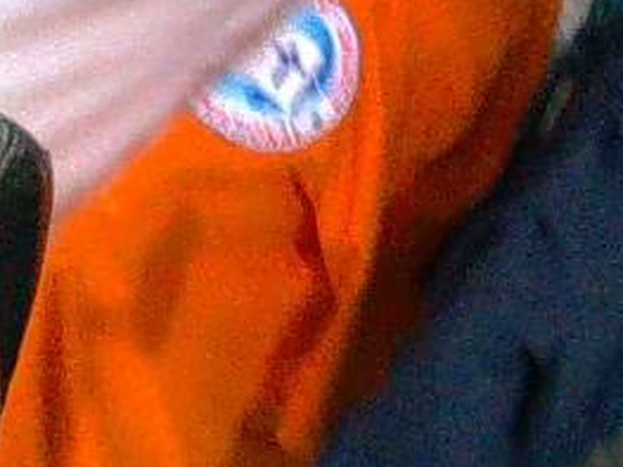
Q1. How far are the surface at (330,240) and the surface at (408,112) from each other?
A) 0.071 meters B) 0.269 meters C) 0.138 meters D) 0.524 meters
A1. A

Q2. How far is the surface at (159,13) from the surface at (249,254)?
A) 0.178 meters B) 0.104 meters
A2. B

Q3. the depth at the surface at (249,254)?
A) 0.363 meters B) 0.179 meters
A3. A

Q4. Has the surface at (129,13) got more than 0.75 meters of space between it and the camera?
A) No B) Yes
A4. A

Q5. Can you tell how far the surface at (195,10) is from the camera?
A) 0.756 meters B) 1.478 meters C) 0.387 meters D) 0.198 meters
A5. C

